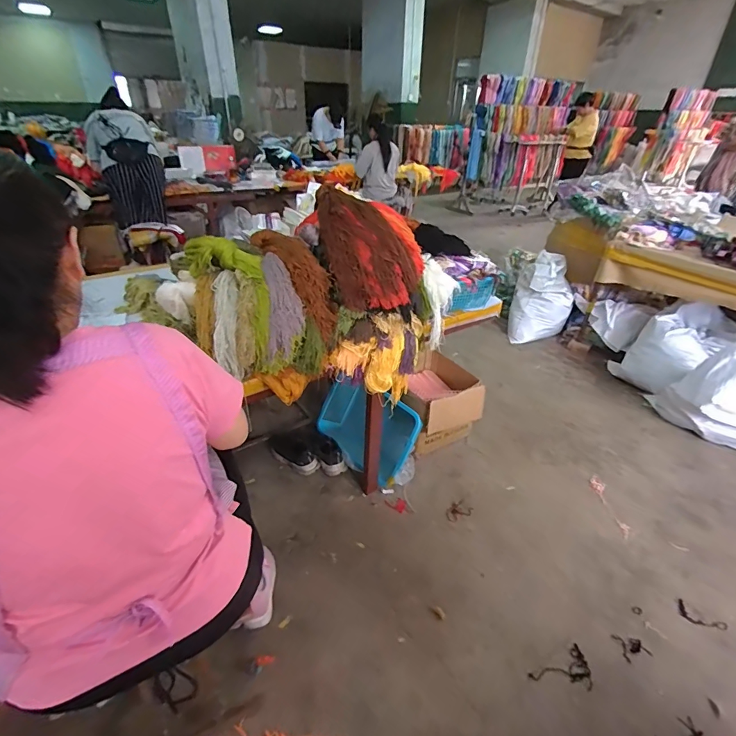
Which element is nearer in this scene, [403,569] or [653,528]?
[403,569]

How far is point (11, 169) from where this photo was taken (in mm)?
437

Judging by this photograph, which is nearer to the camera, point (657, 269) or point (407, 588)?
point (407, 588)

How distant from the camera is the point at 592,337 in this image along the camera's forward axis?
234.4cm

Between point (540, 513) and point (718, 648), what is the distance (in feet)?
1.76

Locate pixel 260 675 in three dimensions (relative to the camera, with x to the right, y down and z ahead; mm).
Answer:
(-267, 760, 978)

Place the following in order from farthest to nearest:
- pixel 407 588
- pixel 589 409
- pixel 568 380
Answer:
pixel 568 380
pixel 589 409
pixel 407 588

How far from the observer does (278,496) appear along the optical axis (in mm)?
1457

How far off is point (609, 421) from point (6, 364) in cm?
206.6

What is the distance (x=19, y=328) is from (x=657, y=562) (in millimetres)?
1763

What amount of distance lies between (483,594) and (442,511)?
30.2cm

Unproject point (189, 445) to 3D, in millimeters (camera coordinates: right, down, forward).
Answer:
(-249, 108, 552)

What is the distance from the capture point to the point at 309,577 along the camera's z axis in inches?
46.88

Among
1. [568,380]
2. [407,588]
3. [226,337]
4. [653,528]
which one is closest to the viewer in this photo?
[226,337]

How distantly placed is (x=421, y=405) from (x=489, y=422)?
1.938 feet

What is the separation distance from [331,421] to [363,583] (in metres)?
0.70

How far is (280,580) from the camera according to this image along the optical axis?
1.18 m

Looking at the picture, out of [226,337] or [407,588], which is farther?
[407,588]

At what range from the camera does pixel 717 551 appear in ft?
4.38

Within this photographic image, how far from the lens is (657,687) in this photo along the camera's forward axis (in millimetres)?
991

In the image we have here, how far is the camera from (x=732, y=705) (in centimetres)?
96.3

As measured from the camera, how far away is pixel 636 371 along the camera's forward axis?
2055mm

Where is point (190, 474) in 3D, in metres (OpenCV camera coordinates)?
(-0.256, 0.154, 0.572)
